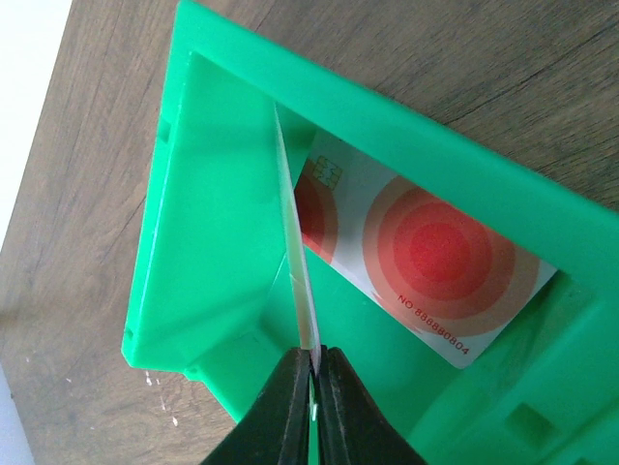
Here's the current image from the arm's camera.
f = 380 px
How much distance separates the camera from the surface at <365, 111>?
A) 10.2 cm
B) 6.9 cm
B)
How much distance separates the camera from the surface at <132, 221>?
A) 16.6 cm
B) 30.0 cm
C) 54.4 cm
B)
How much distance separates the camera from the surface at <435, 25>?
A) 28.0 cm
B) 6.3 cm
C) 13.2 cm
C)
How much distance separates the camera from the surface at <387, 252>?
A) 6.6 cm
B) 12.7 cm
B)
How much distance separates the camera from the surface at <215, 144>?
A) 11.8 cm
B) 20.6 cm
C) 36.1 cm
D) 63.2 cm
A)
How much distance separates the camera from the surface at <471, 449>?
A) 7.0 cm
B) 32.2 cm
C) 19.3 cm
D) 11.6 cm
A)
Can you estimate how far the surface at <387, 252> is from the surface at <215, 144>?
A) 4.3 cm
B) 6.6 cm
B)
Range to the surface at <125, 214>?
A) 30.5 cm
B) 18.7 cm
A)
